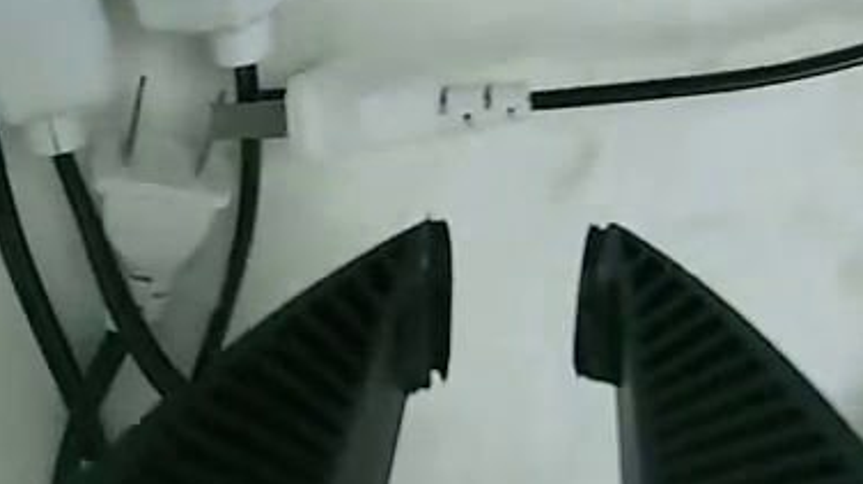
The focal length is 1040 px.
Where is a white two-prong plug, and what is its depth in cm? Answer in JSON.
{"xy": [164, 189], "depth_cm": 18.7}
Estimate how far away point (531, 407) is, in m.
0.207
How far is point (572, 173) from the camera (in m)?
0.193
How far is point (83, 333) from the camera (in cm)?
21.1
